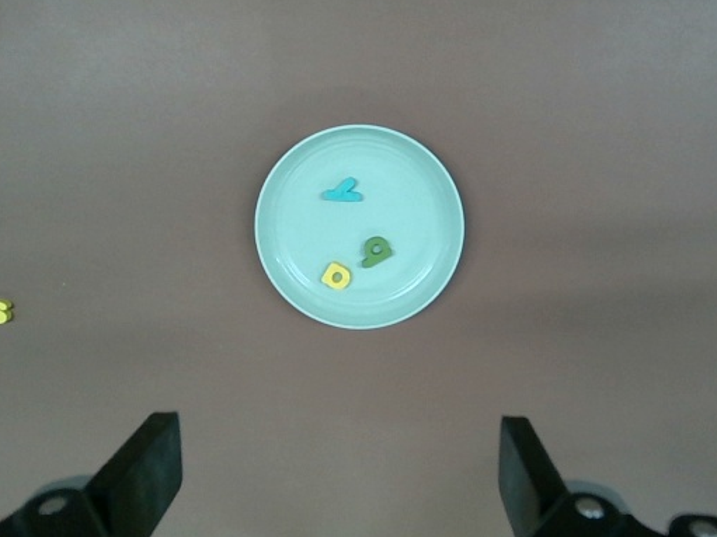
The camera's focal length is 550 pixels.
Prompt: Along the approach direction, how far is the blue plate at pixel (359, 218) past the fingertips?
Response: 0.376 meters

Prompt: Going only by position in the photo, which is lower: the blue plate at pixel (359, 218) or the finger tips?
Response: the finger tips

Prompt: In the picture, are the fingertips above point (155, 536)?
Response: yes

